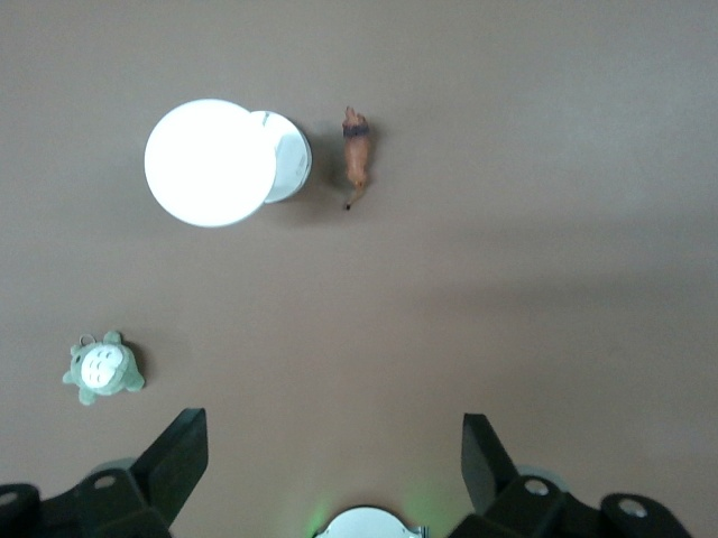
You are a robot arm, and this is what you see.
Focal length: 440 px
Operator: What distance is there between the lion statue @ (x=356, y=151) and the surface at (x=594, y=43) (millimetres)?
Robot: around 344 mm
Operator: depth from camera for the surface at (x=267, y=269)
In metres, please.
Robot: around 0.641 m
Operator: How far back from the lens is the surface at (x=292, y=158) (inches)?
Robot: around 22.5 in
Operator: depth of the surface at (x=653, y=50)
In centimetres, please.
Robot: around 56.1 cm
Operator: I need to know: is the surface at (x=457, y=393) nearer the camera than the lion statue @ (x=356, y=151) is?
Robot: nope
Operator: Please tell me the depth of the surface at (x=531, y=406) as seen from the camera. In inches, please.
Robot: around 26.5 in
